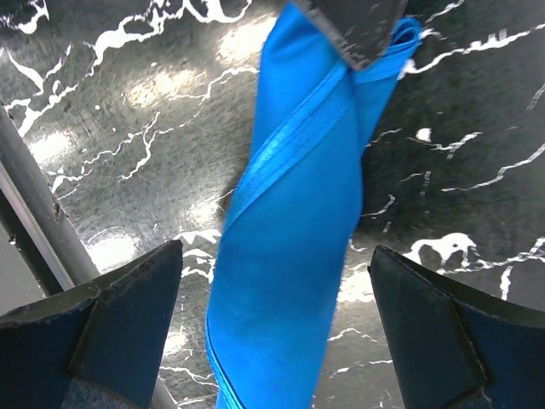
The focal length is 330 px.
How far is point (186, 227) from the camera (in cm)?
18.3
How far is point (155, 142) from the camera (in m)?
0.172
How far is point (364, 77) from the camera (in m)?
0.134
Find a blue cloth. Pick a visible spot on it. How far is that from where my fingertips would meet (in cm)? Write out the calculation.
Where the fingertips would meet: pixel (271, 251), depth ~ 14.9 cm
Blue cloth: pixel (295, 209), depth ~ 13.6 cm
Ahead = object depth - fingertip depth = 13.6 - 14.9 = -1.3 cm
Right of the fingertips ~ 1.0 cm
Down from the fingertips ~ -1.9 cm
Straight-line distance = sqrt(ahead**2 + right**2 + down**2) = sqrt((-1.3)**2 + 1.0**2 + (-1.9)**2) = 2.5 cm
